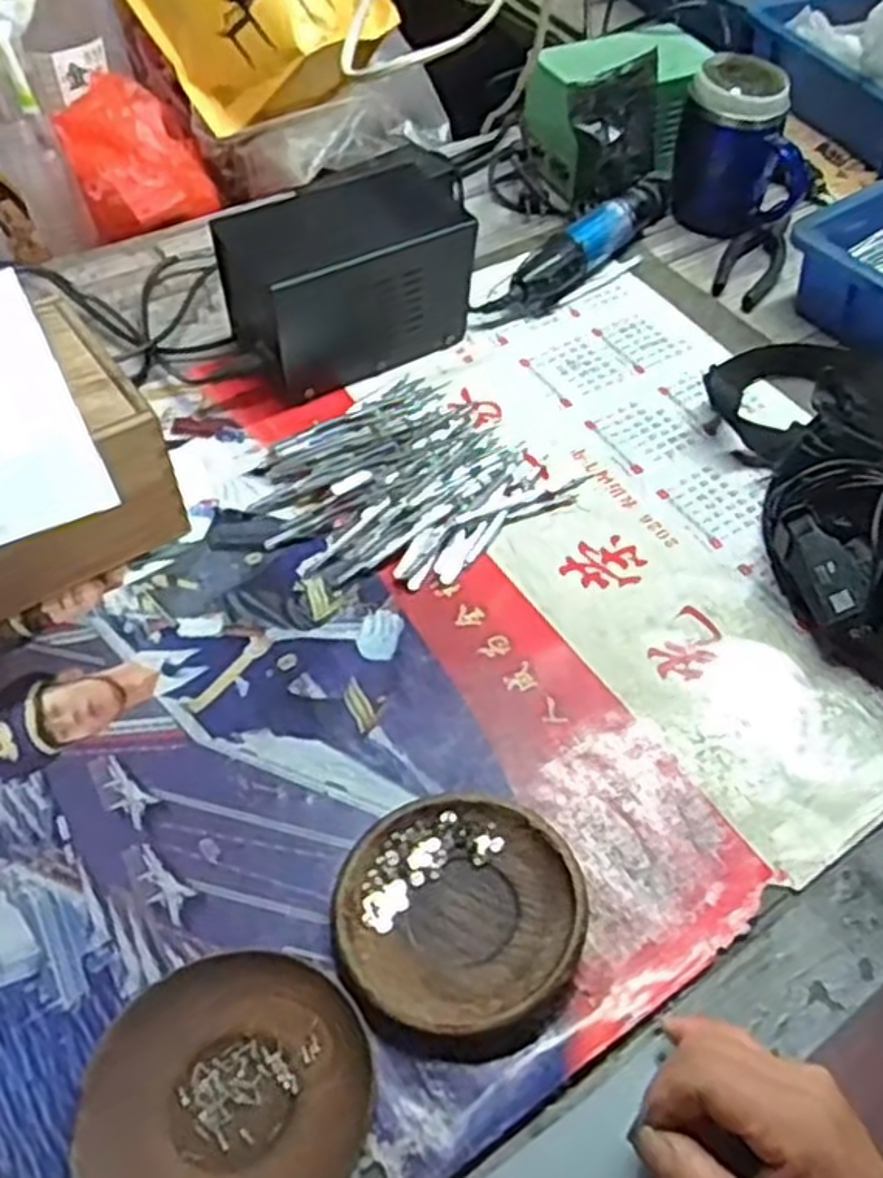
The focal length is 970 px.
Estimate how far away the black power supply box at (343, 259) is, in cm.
69.8
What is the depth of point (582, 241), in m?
0.800
